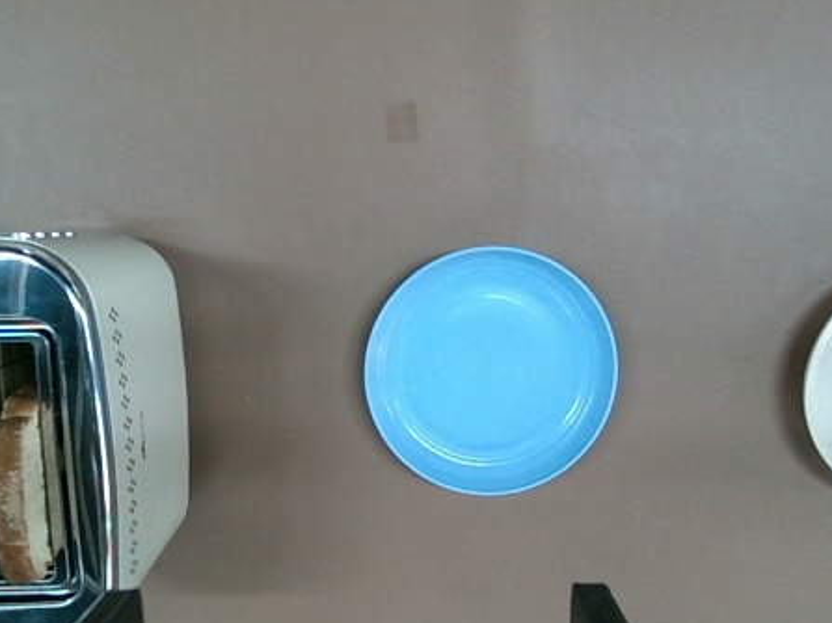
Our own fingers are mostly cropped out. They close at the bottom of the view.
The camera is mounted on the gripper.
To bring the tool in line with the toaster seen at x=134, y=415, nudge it left.
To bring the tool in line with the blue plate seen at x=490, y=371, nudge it right.
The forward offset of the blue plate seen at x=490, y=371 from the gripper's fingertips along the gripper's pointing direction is 41.3 cm.
